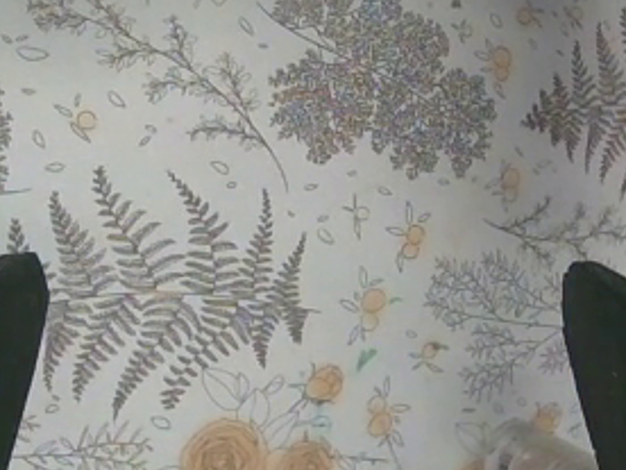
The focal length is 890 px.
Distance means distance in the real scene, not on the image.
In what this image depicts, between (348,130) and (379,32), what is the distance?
4.6 cm

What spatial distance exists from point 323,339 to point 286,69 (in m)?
0.122

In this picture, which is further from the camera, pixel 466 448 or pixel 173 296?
pixel 466 448

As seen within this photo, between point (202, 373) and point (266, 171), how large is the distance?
89 millimetres

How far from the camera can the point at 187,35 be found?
35.2 cm

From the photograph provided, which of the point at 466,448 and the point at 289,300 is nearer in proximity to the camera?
the point at 289,300

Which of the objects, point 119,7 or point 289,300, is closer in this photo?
point 119,7

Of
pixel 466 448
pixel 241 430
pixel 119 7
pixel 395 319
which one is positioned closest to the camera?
pixel 119 7

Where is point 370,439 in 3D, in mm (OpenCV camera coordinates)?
(27, 96, 428)

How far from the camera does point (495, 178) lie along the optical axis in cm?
43.7

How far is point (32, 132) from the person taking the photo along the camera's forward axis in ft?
1.088

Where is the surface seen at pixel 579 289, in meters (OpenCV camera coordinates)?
(0.043, 0.009, 0.145)

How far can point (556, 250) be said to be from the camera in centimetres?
46.4

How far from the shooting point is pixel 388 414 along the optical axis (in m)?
0.430

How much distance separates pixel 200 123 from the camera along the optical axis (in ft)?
1.186

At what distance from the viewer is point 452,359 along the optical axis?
443mm

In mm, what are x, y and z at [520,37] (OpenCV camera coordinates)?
(102, -97, 430)

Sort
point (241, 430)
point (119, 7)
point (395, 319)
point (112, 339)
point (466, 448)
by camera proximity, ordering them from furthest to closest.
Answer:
point (466, 448) → point (395, 319) → point (241, 430) → point (112, 339) → point (119, 7)

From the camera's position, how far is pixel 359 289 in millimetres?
411

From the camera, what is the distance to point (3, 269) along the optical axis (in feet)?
0.449

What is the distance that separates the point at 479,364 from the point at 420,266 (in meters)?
0.065

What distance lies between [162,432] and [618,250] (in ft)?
0.863

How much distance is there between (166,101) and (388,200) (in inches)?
4.55
